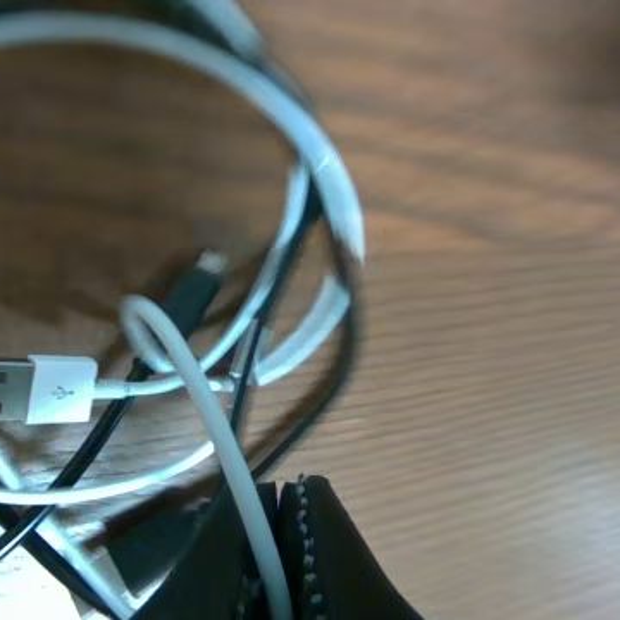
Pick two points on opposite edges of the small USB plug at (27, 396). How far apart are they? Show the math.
True size ≈ 1.5 cm
Endpoints: (27, 359), (27, 422)
Apparent size = 422 − 359 = 63 px
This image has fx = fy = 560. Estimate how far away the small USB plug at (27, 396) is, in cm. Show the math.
Depth = focal length × true size / apparent size = 560 × 1.5 / 63 = 13.3 cm
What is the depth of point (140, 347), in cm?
14.9
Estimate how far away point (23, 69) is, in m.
0.13
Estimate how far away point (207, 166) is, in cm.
15.4
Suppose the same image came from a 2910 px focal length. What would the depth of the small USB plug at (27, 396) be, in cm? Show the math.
Depth = focal length × true size / apparent size = 2910 × 1.5 / 63 = 69.3 cm
